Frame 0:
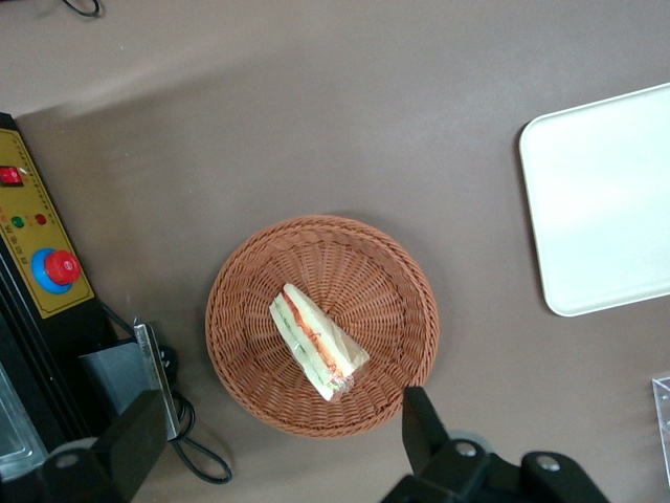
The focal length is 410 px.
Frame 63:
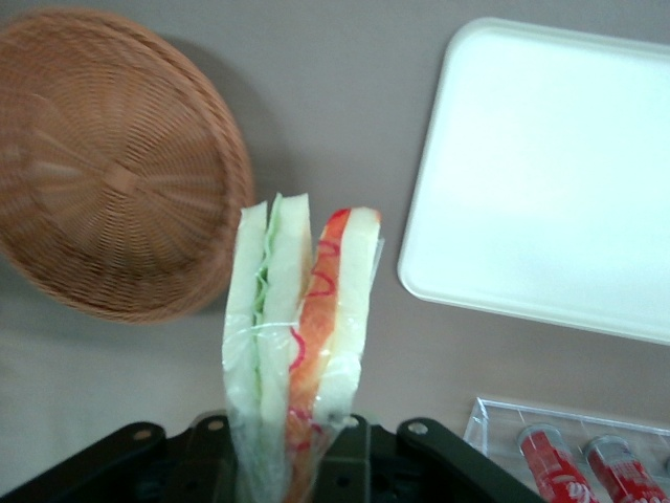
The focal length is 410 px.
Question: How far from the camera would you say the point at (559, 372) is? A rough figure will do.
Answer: 47 cm

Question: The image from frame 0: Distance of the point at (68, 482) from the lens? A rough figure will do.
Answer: 9 cm

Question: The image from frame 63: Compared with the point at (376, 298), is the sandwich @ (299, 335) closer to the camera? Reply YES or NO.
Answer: YES

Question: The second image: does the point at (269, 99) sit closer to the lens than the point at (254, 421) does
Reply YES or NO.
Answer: NO

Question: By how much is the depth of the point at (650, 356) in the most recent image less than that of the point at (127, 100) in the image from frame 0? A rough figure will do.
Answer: 7 cm

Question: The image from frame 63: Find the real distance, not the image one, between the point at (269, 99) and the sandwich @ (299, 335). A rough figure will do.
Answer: 33 cm

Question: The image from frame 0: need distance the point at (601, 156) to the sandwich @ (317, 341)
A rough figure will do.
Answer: 42 cm

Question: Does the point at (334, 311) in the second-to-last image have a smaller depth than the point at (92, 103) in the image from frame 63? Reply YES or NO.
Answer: NO

